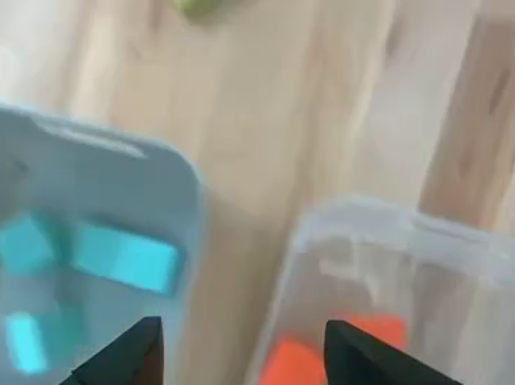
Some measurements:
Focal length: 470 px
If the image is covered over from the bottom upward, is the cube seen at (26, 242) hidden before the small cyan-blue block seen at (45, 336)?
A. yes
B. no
B. no
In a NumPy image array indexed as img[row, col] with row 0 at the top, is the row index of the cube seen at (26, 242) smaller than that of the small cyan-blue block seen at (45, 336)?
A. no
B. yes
B. yes
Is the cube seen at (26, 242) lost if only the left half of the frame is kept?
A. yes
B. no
B. no
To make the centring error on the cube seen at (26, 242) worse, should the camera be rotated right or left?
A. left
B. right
B. right
